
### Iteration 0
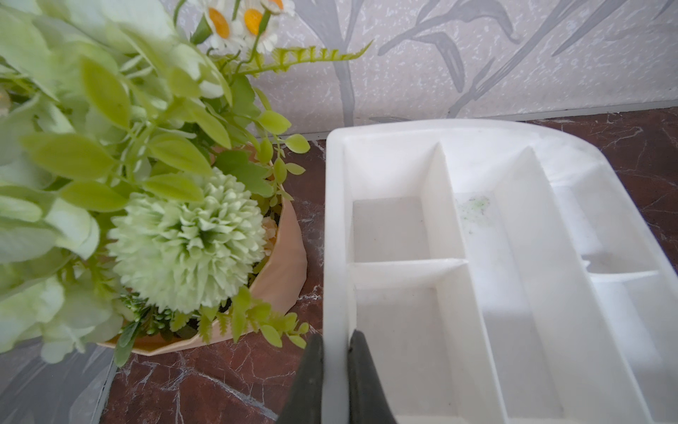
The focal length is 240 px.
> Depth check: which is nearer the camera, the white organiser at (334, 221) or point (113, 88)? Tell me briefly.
Point (113, 88) is nearer the lens.
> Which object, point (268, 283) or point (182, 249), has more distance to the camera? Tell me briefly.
Point (268, 283) is farther.
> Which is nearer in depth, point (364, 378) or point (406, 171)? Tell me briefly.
Point (364, 378) is in front.

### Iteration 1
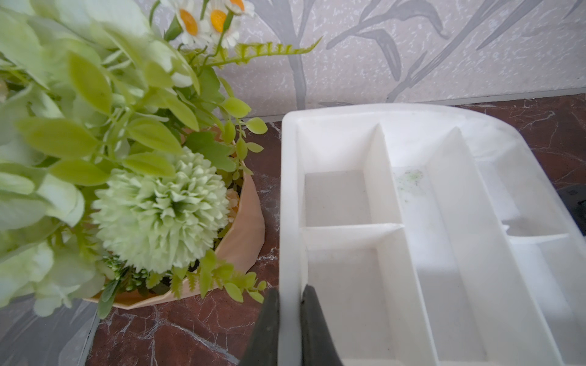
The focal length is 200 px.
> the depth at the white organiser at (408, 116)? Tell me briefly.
Roughly 12.9 centimetres from the viewpoint.
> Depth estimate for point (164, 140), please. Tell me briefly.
The depth is 8.7 centimetres.

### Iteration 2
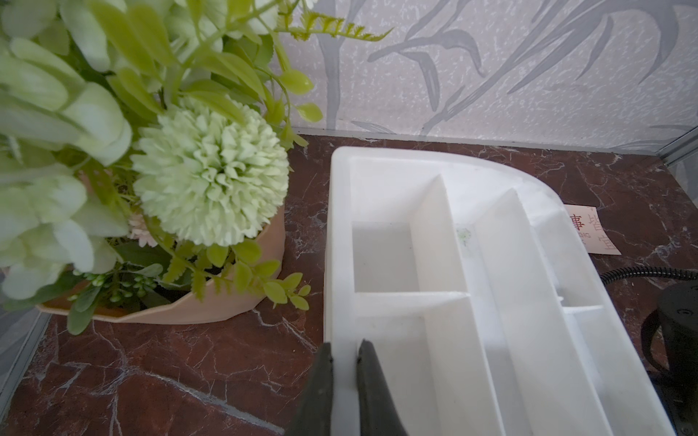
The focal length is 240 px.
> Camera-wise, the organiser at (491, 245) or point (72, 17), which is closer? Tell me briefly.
Point (72, 17) is nearer.
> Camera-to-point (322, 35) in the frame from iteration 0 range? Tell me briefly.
About 35.6 centimetres.
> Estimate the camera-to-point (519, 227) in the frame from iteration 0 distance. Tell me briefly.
It's 14.7 centimetres away.
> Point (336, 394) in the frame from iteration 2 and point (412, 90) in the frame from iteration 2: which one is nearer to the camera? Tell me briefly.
It looks like point (336, 394) in the frame from iteration 2 is nearer.
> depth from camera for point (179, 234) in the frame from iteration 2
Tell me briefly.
The depth is 10.2 centimetres.
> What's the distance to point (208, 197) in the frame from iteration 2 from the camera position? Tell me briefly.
9.7 centimetres.
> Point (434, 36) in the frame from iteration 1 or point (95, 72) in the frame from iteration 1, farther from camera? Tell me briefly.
Point (434, 36) in the frame from iteration 1 is further.
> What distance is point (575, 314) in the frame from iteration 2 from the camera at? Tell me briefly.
Looks like 15.2 centimetres.
